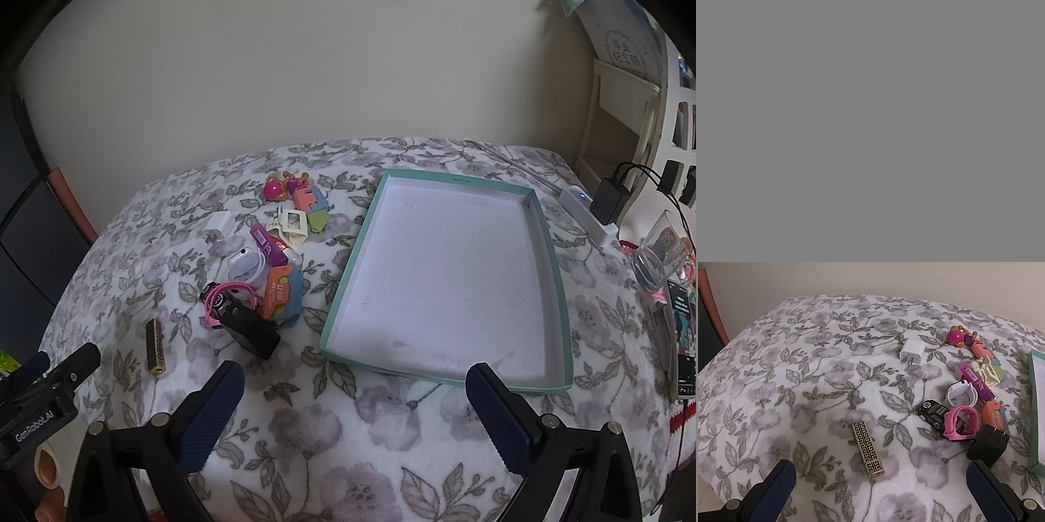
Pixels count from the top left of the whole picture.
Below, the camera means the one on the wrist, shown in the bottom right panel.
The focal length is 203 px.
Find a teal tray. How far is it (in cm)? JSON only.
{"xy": [1032, 408], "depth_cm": 27.8}
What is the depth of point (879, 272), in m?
0.58
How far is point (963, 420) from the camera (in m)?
0.29
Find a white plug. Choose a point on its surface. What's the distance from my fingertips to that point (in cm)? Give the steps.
Where the fingertips would meet: at (879, 456), depth ≈ 13.1 cm
White plug: at (912, 350), depth ≈ 36.7 cm
Forward = object depth − fingertip depth = 36.7 − 13.1 = 23.6 cm
Right of the fingertips ≈ 6.1 cm
Down from the fingertips ≈ -13.5 cm
Total distance = √(forward² + right² + down²) = √(23.6² + 6.1² + (-13.5)²) = 27.9 cm
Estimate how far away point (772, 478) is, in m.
0.09
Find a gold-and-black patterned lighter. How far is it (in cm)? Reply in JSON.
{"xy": [868, 449], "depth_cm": 25.9}
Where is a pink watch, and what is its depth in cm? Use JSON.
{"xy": [961, 422], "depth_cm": 27.1}
